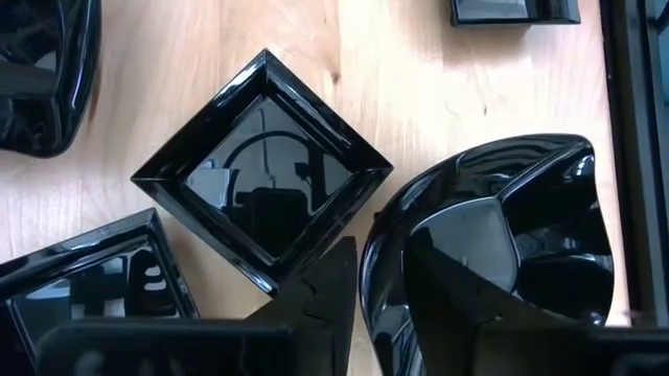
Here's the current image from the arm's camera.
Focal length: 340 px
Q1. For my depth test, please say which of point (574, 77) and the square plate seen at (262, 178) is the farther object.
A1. point (574, 77)

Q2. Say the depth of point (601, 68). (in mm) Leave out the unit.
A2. 176

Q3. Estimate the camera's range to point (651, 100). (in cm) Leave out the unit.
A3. 17.4

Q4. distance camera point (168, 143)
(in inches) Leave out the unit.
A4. 4.3

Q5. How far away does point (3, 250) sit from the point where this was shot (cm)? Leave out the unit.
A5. 11.1

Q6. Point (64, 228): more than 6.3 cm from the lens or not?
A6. yes

